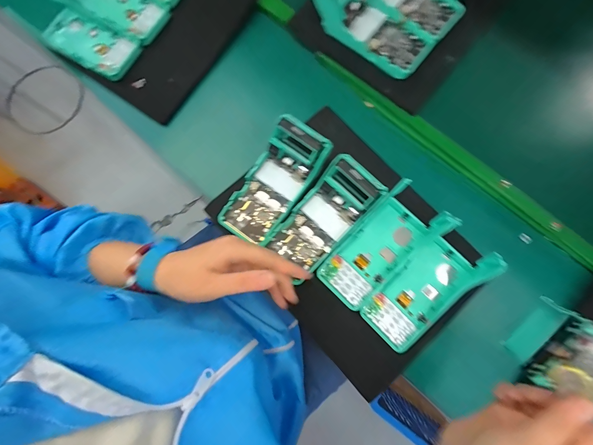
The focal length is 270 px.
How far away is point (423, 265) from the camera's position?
37.0 cm

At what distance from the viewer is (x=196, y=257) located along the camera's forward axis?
0.27 meters

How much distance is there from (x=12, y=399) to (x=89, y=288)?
4.22 inches

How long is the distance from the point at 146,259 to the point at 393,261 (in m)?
0.30

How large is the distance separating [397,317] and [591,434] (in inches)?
7.08

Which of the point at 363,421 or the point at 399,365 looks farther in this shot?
the point at 363,421

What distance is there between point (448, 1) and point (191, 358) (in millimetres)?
583

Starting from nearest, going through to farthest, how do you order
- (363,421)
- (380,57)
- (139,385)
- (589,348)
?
(139,385), (589,348), (380,57), (363,421)

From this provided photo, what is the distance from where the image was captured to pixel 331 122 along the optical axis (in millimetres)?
416

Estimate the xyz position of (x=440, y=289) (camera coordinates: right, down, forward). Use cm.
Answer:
(19.4, 9.0, 36.8)

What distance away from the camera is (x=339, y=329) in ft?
1.44

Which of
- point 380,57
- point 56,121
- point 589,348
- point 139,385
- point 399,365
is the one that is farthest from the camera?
point 56,121

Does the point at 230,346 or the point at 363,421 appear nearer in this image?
the point at 230,346

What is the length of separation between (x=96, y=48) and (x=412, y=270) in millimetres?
599

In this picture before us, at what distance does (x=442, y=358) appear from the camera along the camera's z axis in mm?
435

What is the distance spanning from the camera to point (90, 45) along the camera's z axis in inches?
17.47

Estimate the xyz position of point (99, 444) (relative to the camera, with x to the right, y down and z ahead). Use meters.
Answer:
(-0.133, 0.150, 0.184)

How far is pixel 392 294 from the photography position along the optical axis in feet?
1.19

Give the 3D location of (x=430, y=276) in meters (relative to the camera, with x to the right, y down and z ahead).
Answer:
(0.183, 0.074, 0.372)

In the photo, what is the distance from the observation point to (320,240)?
0.37 meters

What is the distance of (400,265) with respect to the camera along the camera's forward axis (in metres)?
0.36

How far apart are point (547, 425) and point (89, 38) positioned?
0.75 m

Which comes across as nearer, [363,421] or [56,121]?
[363,421]
